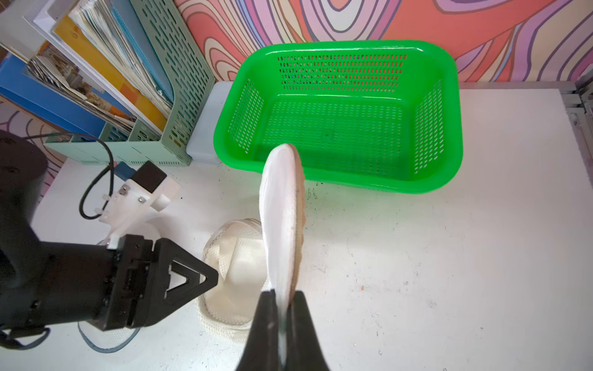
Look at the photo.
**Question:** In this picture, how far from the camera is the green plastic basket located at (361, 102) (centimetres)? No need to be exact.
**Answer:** 45cm

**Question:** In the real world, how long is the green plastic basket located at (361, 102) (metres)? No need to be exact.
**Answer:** 0.39m

